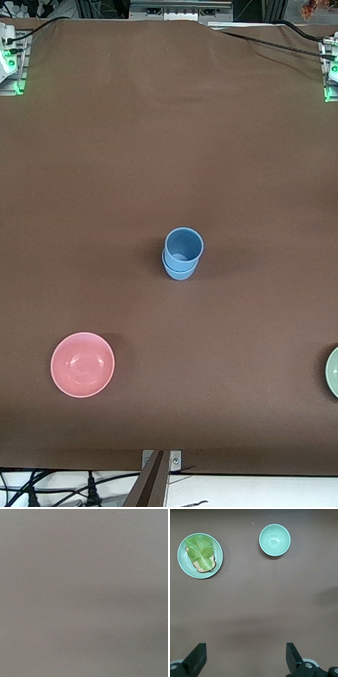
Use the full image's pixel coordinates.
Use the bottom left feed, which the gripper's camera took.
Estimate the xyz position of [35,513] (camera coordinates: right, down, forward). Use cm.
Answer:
(-8.4, -13.9, 52.8)

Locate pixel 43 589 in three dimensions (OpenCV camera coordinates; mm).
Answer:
(-74, -7, 561)

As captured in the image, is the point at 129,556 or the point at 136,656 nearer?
the point at 129,556

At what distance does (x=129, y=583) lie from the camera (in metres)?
0.579

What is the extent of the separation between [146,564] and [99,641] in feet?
0.555

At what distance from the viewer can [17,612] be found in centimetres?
56.4

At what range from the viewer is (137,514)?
1.808 ft

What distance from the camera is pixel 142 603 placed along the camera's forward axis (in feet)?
1.940

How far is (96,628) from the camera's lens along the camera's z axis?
0.591m

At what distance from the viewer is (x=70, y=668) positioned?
1.983 ft

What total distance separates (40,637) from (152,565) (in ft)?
0.814

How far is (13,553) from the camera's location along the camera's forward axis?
53.8 cm

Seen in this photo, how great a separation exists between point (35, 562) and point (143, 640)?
25.9 cm

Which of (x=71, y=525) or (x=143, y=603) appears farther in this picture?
(x=143, y=603)

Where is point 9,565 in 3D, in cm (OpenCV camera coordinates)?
(-13.3, -4.9, 54.2)

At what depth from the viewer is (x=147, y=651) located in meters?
0.616

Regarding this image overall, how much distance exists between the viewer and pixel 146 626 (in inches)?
23.76

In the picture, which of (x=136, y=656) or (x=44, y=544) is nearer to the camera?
(x=44, y=544)

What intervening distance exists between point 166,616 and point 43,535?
0.915 ft

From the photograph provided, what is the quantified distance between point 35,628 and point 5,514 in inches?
8.46

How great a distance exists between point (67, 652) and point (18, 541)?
23.1 cm
